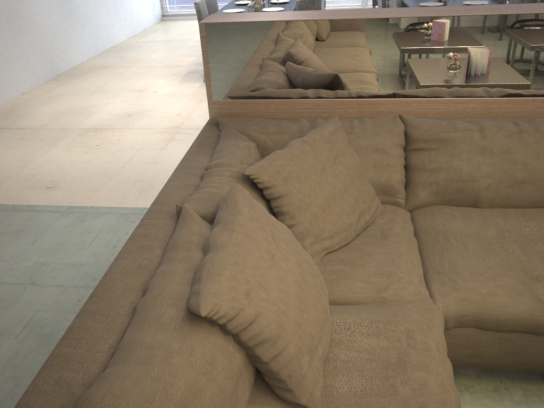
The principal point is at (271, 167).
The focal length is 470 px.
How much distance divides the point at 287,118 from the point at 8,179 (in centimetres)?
203

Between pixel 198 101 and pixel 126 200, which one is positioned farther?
pixel 198 101

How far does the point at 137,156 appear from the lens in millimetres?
3184

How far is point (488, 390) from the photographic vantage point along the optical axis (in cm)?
147

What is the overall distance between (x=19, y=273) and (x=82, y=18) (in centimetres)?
448

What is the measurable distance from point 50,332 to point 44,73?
3.97m

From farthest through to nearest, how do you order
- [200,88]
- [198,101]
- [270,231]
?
[200,88], [198,101], [270,231]

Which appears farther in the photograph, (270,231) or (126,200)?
(126,200)

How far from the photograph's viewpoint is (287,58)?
1887 mm

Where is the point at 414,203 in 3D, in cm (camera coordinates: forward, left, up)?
(170, -51, -13)

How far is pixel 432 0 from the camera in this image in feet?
15.1

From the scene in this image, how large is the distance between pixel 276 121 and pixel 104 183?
1488 mm

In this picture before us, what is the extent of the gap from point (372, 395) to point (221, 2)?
807 cm

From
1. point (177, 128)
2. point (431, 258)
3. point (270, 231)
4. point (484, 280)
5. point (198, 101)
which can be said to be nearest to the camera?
point (270, 231)

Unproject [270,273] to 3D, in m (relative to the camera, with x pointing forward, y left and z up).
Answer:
(1.06, 0.00, -0.24)

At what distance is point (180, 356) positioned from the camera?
0.86 meters

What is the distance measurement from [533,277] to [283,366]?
81cm

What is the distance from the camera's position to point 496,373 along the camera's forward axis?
152 centimetres

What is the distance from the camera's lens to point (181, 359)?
851 millimetres

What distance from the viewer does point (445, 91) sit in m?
1.87

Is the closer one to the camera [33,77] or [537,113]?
[537,113]

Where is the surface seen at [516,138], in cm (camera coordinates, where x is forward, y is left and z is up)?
(163, -85, 10)

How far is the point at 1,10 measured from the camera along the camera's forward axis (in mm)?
4366
